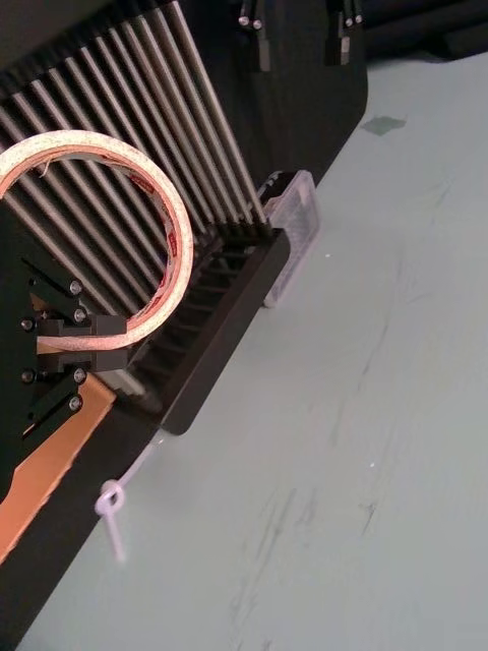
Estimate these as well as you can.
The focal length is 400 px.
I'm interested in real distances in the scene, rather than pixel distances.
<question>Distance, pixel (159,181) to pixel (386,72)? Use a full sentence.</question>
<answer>Pixel (159,181) and pixel (386,72) are 913mm apart.</answer>
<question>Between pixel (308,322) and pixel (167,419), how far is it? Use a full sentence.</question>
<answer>The estimated distance from pixel (308,322) to pixel (167,419) is 212mm.</answer>
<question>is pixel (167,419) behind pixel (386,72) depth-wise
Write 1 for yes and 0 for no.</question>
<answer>0</answer>
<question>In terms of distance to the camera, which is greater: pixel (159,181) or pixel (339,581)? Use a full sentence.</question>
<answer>Between pixel (159,181) and pixel (339,581), the object deeper in the scene is pixel (339,581).</answer>
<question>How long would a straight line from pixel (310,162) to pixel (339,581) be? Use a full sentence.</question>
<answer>As the crow flies, pixel (310,162) to pixel (339,581) is 537mm.</answer>
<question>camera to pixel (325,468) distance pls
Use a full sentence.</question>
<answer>Relative to the camera, pixel (325,468) sits at a depth of 323mm.</answer>
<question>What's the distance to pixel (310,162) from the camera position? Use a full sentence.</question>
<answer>Pixel (310,162) has a depth from the camera of 600mm.</answer>
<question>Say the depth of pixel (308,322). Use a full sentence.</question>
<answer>The distance from the camera to pixel (308,322) is 441mm.</answer>
